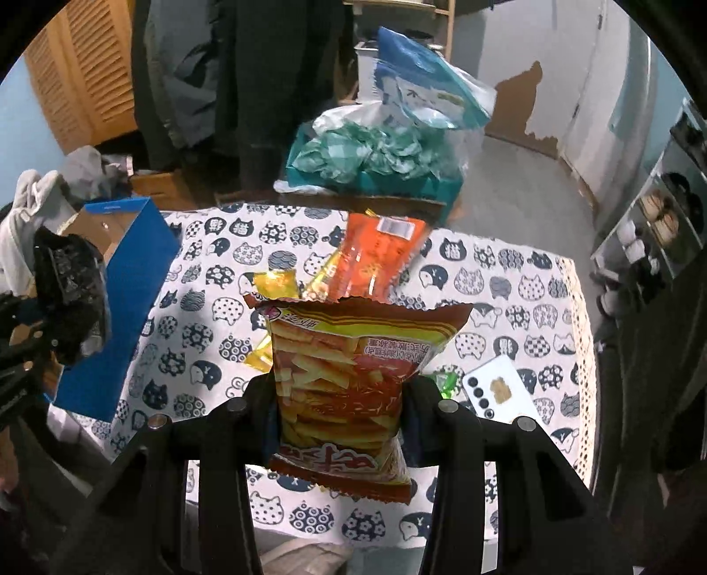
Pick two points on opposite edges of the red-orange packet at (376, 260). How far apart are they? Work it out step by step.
Real size: about 6.2 cm
Endpoints: (340, 250), (403, 268)
Size in pixels = sqrt((403 - 340)^2 + (268 - 250)^2) = 66 px
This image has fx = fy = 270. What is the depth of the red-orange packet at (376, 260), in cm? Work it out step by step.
Distance = focal length * real size / size in pixels = 270 * 6.2 / 66 = 25.4 cm
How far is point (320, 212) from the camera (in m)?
0.39
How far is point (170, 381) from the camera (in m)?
0.27
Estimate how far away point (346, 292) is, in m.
0.24
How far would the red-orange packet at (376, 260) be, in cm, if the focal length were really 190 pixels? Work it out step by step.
Distance = focal length * real size / size in pixels = 190 * 6.2 / 66 = 17.8 cm
